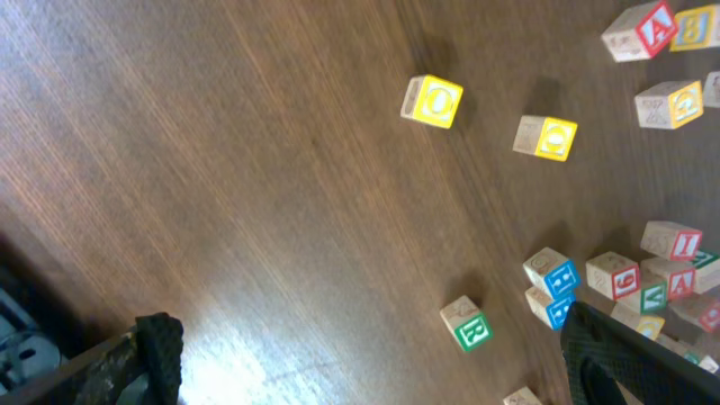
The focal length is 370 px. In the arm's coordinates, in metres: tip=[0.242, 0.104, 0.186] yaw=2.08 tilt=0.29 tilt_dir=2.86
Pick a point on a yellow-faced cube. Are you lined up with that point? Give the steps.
Yellow-faced cube: pixel (433, 95)
Spot straight below the gripper: (306, 182)
Error right in the picture ≈ 0.088 m
Error up in the picture ≈ 0.067 m
Picture right, in the arm's axes = (cos(yaw), sin(yaw)) = (cos(2.08), sin(2.08)) = (-0.487, 0.873)
Picture up, in the arm's axes = (-sin(yaw), cos(yaw)) = (-0.873, -0.487)
Move = error right * picture right + error up * picture up = 0.088 * (-0.487, 0.873) + 0.067 * (-0.873, -0.487) = (-0.101, 0.044) m
Target = tip + move = (0.242, 0.104) + (-0.101, 0.044) = (0.141, 0.148) m
Length of the move = sqrt((-0.101)^2 + 0.044^2) = 0.110 m
Lined up (within 0.02 m)? 0.110 >= 0.02, so no
